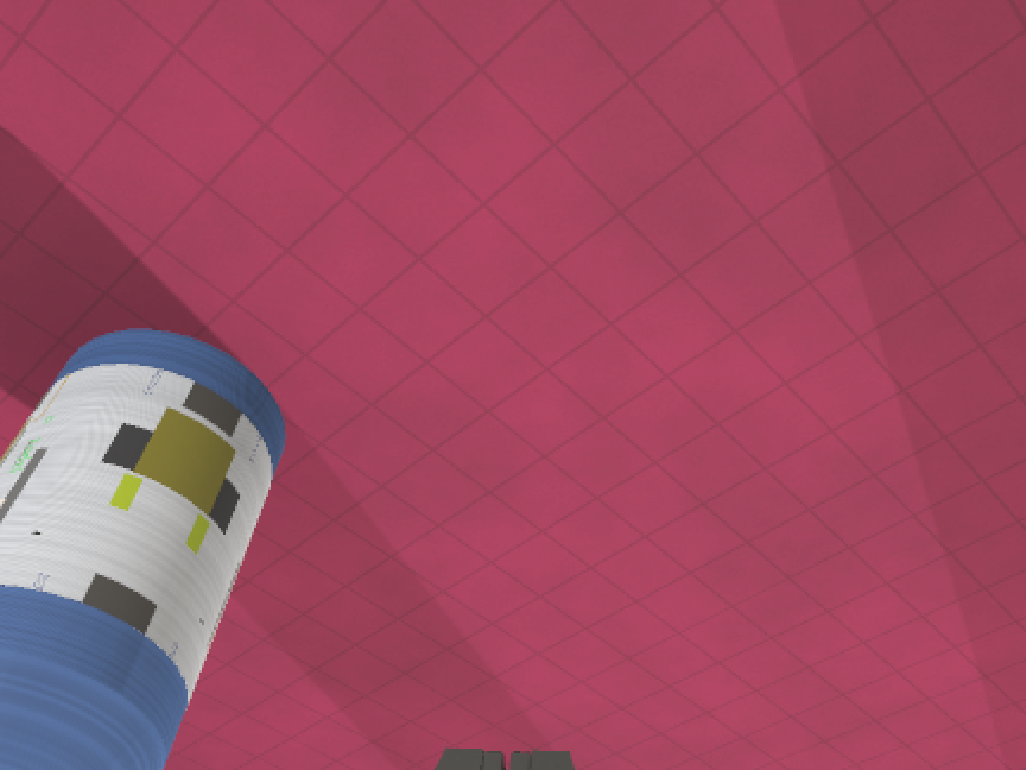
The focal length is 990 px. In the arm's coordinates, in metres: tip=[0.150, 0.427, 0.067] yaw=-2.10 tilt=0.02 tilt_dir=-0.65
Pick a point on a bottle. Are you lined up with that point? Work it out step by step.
Bottle: pixel (67, 607)
Spot straight below the gripper: (564, 172)
Error right in the image ≈ -0.096 m
Error up in the image ≈ -0.052 m
Image right, in the arm's axes = (cos(yaw), sin(yaw)) = (cos(-2.10), sin(-2.10)) = (-0.505, -0.863)
Image up, in the arm's axes = (-sin(yaw), cos(yaw)) = (0.863, -0.505)
Move = error right × image right + error up × image up = -0.096 × (-0.505, -0.863) + (-0.052) × (0.863, -0.505) = (0.004, 0.109) m
New position = tip + move = (0.150, 0.427) + (0.004, 0.109) = (0.154, 0.536) m
Length of the move = √(0.004² + 0.109²) = 0.109 m
Lined up (within 0.02 m)? 0.109 ≥ 0.02, so no
